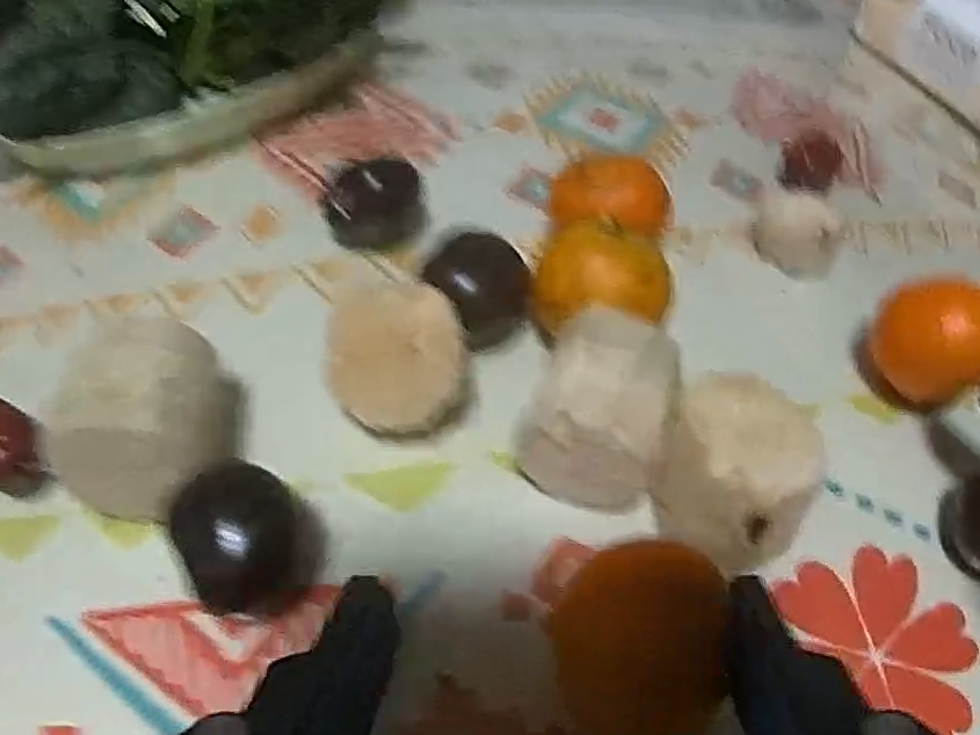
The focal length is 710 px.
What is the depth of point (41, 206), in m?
0.194
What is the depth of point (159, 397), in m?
0.116
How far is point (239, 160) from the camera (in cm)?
21.5
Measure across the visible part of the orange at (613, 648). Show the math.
Actual size ≈ 2.6 cm
Opposite edges: (551, 648), (721, 648)
Apparent size = 721 - 551 = 170 px
